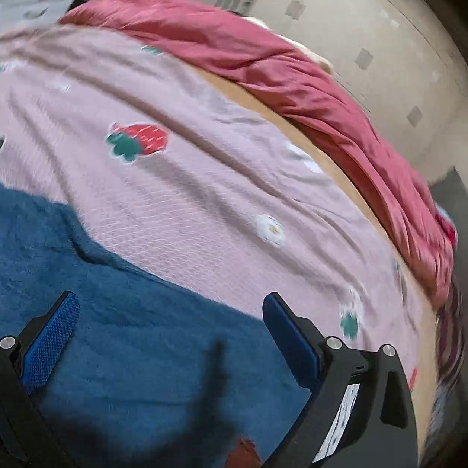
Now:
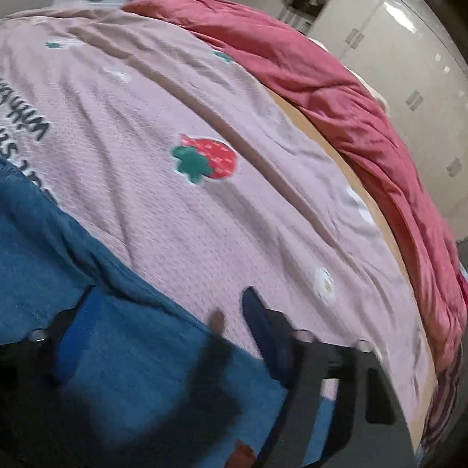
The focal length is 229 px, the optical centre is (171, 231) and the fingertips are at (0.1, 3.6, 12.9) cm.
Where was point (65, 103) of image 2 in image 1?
[15, 118]
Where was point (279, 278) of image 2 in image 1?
[220, 228]
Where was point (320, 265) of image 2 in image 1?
[263, 212]
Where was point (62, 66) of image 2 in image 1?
[9, 87]
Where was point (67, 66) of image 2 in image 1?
[13, 86]
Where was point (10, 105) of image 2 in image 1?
out of view
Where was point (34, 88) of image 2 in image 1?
out of view
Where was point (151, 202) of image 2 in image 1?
[93, 183]
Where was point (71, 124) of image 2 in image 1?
[22, 134]
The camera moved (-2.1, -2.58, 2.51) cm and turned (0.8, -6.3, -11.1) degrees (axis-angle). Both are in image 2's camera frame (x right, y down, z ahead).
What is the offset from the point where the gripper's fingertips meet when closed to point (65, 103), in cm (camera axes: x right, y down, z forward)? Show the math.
In image 1: (15, 118)
Lens distortion: too large to triangulate
Estimated depth: about 16.2 cm
Right of the camera: about -9.2 cm
Down from the camera: about -11.2 cm
Offset = (right, down, depth) - fingertips = (-9.2, -11.2, 16.2) - (0.1, 3.6, 12.9) = (-9.3, -14.8, 3.3) cm
Between the fingers? no
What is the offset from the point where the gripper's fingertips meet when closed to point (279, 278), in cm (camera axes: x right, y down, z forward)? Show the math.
In image 1: (220, 228)
Lens distortion: too large to triangulate
Estimated depth: about 15.5 cm
Right of the camera: about 8.1 cm
Down from the camera: about 3.5 cm
Offset = (right, down, depth) - fingertips = (8.1, 3.5, 15.5) - (0.1, 3.6, 12.9) = (8.0, -0.1, 2.6) cm
Between the fingers? no
